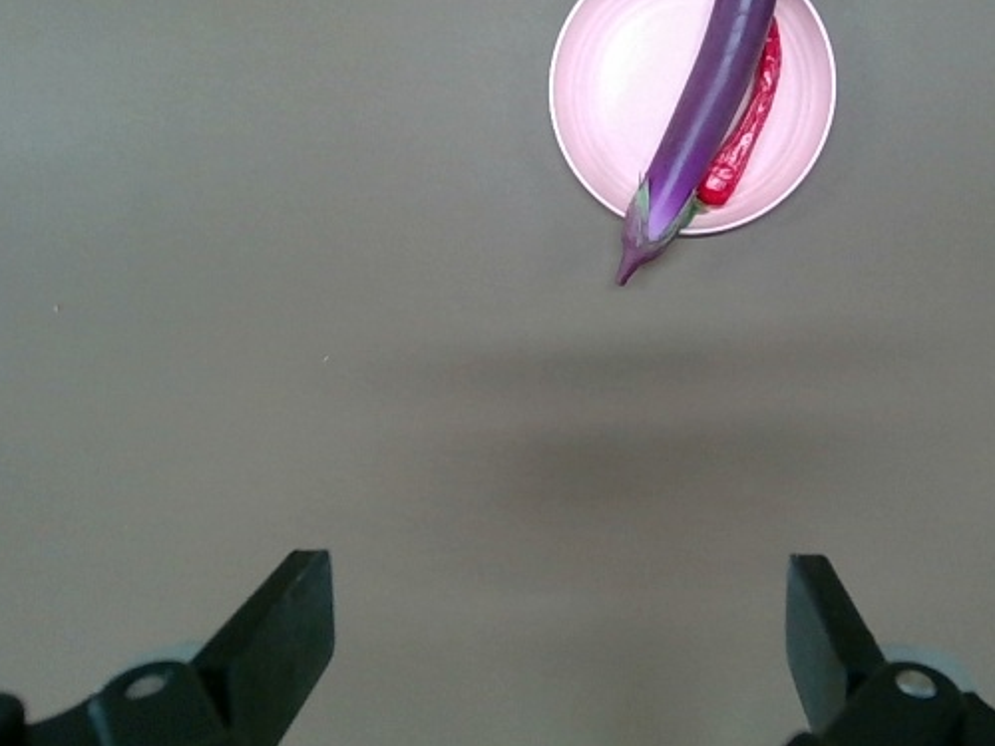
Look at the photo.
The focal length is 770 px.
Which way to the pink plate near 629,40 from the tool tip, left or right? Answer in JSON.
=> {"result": "right"}
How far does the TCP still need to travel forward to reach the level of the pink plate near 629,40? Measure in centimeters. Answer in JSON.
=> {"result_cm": 39.9}
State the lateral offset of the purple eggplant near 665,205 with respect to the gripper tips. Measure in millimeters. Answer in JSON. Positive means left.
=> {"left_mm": -45}
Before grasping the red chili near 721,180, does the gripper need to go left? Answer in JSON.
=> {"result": false}
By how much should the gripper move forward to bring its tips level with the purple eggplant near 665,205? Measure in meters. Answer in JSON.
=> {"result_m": 0.348}
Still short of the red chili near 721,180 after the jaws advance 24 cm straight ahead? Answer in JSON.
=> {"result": true}
